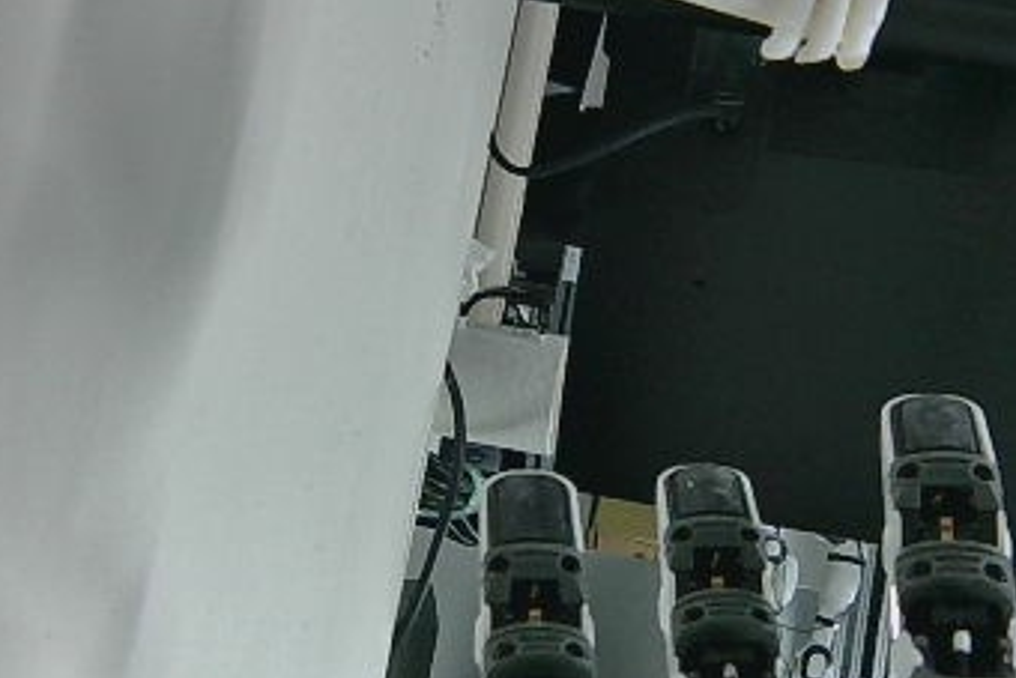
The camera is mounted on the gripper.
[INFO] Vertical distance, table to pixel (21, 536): 0 millimetres.
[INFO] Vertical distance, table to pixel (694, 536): 103 millimetres.
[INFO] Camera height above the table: 100 millimetres.
